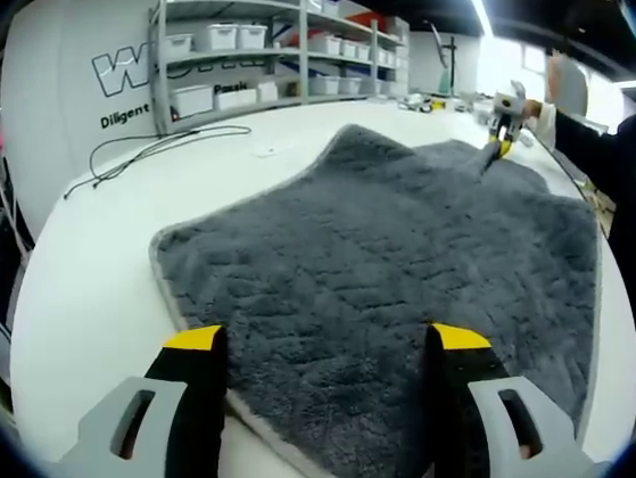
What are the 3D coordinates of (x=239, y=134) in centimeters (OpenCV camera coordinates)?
(-20.7, -26.8, 56.4)

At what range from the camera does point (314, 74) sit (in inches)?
119.08

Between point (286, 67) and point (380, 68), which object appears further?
point (380, 68)

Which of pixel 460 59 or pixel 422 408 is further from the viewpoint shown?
pixel 460 59

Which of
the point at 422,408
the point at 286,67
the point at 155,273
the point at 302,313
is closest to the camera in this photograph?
the point at 422,408

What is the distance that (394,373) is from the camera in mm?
101

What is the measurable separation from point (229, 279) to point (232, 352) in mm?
53

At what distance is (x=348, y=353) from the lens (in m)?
0.111

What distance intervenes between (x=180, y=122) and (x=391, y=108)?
5.511 feet

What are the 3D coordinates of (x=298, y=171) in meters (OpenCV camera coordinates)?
(-0.027, -0.092, 0.320)

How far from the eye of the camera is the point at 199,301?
138mm

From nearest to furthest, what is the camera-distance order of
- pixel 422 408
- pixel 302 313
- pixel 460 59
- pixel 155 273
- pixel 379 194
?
pixel 422 408 < pixel 302 313 < pixel 155 273 < pixel 379 194 < pixel 460 59

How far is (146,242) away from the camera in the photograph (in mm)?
196

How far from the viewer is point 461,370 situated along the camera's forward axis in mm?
69

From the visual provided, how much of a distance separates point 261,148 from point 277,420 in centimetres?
44.2

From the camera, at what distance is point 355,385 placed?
0.322 ft

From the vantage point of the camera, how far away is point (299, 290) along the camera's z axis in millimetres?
145

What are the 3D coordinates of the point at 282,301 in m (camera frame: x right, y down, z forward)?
(-0.021, 0.037, 0.138)

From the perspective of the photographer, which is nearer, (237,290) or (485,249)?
(237,290)

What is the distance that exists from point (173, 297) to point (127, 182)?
0.373 m

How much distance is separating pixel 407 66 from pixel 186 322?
218.18 inches

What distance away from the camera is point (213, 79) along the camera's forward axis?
202.1cm
